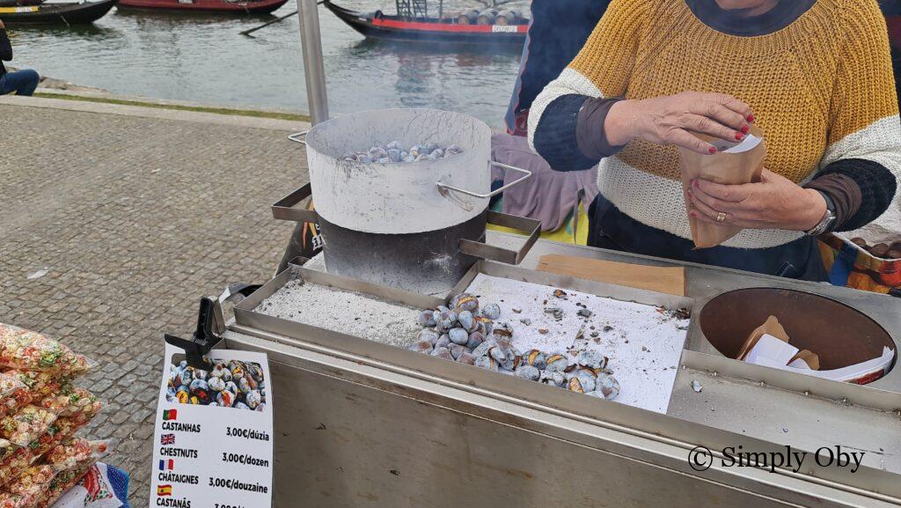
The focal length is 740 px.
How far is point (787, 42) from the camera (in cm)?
136.5
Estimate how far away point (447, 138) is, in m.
1.55
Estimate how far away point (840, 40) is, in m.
1.33
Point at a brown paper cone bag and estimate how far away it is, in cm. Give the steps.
Position in the image: (719, 175)
Endpoints: (695, 246), (751, 125)
Size in pixels = √((751 - 695)² + (246 - 125)²) = 133 px
Actual size ≈ 22.0 cm
Distance = focal length × actual size / size in pixels = 740 × 22.0 / 133 = 122.4 cm
